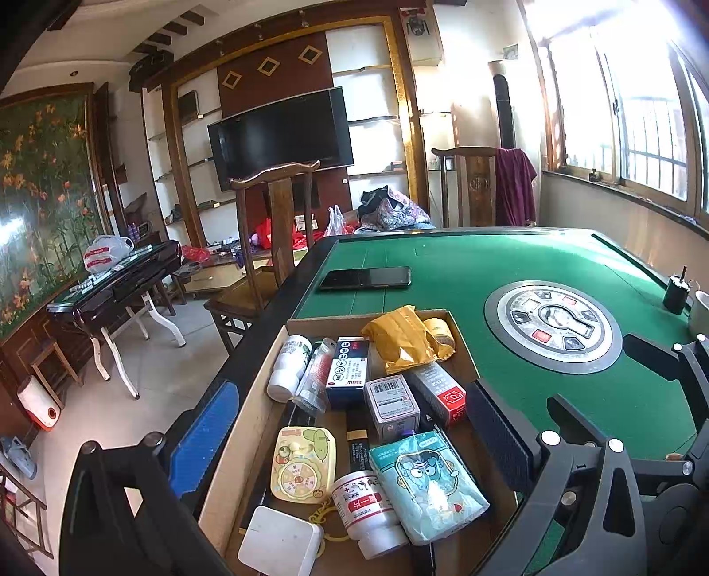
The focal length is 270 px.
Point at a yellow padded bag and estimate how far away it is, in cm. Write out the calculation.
Position in the image: (406, 339)
Edges: (380, 357), (427, 327)
Size in the image = √((427 − 380)² + (357 − 327)²) = 56 px
Physical size ≈ 5.1 cm
Distance from the camera = focal length × physical size ÷ size in the image = 270 × 5.1 ÷ 56 = 24.6 cm
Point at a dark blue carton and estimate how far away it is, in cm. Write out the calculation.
Position in the image: (348, 366)
Edges: (330, 371), (367, 375)
Size in the image = √((367 − 330)² + (375 − 371)²) = 37 px
Physical size ≈ 3.4 cm
Distance from the camera = focal length × physical size ÷ size in the image = 270 × 3.4 ÷ 37 = 24.8 cm
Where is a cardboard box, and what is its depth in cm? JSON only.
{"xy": [248, 439], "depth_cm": 20.3}
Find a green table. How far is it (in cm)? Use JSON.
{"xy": [510, 270], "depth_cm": 44.6}
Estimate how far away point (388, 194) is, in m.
1.743
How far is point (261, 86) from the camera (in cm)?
171.1
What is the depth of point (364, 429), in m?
0.199
